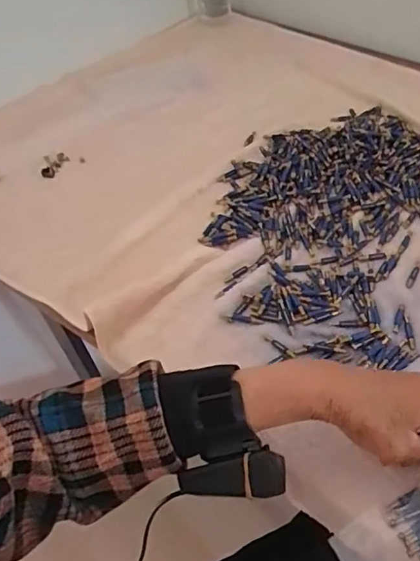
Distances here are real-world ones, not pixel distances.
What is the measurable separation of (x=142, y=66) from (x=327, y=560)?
2.599ft

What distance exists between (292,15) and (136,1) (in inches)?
11.84

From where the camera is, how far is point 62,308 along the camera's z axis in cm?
54.3

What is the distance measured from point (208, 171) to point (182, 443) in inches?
15.78

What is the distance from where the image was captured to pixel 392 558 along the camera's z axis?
1.092ft

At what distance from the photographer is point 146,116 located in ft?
2.616

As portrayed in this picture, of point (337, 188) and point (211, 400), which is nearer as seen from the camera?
point (211, 400)

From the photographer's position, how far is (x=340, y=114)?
74.3 cm

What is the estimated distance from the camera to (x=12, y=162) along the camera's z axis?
2.432 ft

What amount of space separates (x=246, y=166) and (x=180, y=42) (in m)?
0.408

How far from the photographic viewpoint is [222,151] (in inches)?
27.43

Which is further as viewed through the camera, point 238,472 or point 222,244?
point 222,244

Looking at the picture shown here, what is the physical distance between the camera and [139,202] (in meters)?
0.648

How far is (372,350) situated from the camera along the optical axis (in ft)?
1.452

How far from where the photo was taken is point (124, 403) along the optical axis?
0.346 m

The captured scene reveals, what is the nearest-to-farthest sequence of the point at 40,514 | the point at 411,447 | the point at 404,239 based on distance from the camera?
the point at 411,447
the point at 40,514
the point at 404,239

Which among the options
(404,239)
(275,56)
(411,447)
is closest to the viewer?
(411,447)

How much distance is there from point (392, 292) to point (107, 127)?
498 mm

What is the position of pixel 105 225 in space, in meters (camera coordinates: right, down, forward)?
(-0.113, -0.060, 0.631)

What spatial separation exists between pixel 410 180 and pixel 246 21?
0.565 metres

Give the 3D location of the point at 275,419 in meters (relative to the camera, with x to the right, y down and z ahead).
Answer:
(0.046, 0.094, 0.335)

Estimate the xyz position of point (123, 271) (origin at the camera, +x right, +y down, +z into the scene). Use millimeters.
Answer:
(-82, -7, 557)

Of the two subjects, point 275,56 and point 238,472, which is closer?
point 238,472
